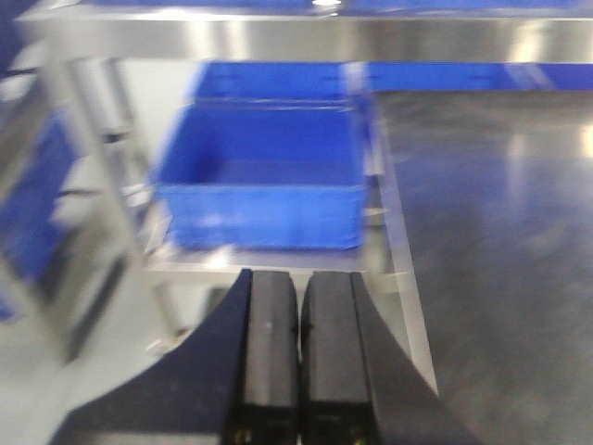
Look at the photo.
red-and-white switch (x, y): not visible
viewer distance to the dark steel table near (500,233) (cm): 43
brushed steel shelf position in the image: (306,38)
